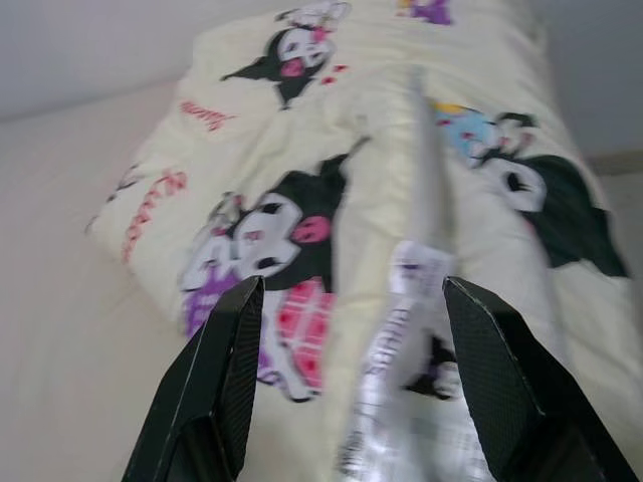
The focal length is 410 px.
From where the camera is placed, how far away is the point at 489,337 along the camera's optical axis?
87 mm

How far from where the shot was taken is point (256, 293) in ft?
0.339

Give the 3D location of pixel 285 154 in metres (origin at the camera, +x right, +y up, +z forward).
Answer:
(-0.041, 0.095, 0.469)

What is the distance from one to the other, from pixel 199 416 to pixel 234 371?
14mm

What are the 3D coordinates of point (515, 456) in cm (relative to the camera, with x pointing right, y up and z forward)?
(3.6, -4.0, 7.5)

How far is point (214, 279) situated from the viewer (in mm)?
389

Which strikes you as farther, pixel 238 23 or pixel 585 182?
pixel 238 23

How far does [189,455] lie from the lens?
0.210 feet

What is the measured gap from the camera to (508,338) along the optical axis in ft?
0.266

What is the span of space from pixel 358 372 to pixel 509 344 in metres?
0.175

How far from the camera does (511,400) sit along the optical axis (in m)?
0.076

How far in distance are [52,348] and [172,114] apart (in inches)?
17.42

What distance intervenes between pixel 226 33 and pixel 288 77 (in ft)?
0.841

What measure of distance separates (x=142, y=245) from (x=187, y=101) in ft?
1.274

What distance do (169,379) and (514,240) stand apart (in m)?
0.268

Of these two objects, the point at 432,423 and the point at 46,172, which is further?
the point at 46,172

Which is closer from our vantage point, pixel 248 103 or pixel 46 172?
pixel 248 103

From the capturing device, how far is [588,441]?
6.3 cm

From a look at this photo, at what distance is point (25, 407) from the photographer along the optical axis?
1.633 ft

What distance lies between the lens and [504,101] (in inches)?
17.47

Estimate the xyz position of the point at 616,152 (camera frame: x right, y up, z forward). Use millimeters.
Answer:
(651, 188, 905)

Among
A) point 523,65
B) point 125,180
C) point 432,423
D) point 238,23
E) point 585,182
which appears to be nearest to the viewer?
point 432,423

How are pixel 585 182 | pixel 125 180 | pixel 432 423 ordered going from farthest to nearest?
pixel 125 180 → pixel 585 182 → pixel 432 423
